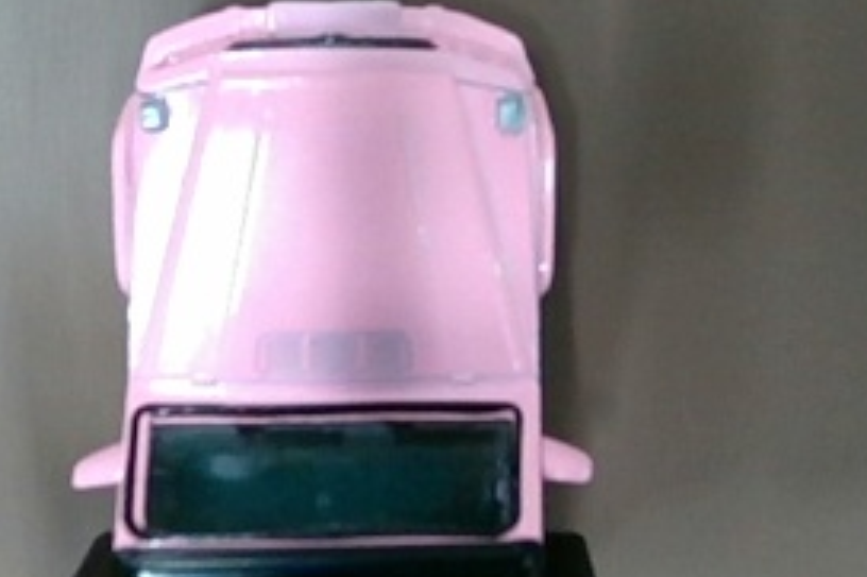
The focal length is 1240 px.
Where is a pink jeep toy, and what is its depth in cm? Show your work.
Pixel: (329, 164)
Opposite edges: (318, 5), (333, 541)
Span in pixels = sqrt((333 - 318)^2 + (541 - 5)^2) = 536 px
Actual span ≈ 6.1 cm
Distance = focal length * actual span / span in pixels = 1240 * 6.1 / 536 = 14.1 cm
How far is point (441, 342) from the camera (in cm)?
13.9
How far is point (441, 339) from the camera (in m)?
0.139
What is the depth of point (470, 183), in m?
0.141
